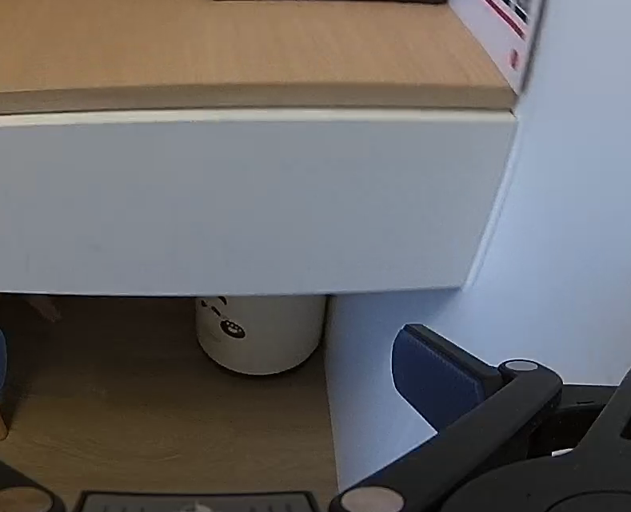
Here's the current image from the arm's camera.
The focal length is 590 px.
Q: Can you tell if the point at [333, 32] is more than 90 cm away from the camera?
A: no
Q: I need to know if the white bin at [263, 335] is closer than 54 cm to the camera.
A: no
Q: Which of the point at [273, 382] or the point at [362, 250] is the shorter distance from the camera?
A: point at [362, 250]
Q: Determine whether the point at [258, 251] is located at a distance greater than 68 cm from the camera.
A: no
